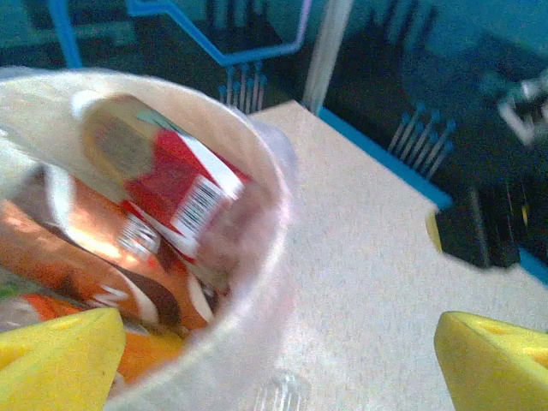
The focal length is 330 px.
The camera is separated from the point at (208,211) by 19.3 centimetres.
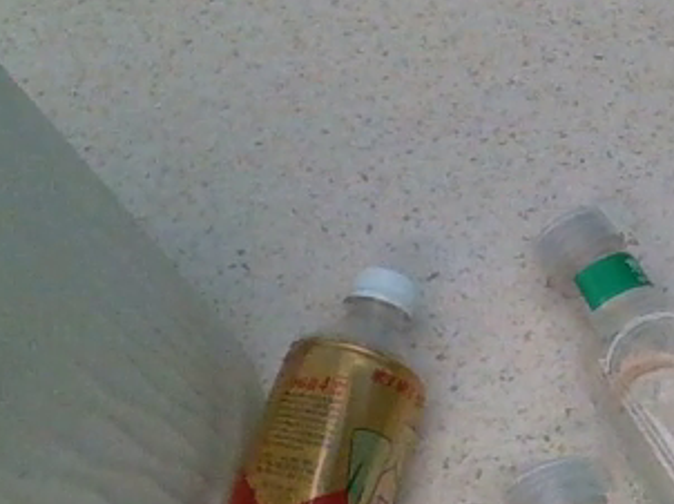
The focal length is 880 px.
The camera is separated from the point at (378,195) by 47.4 centimetres.
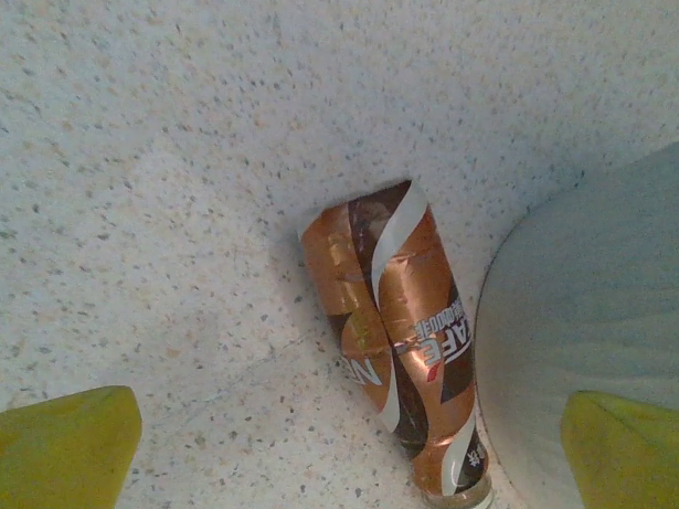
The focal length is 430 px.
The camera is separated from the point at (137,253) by 19.2 centimetres.
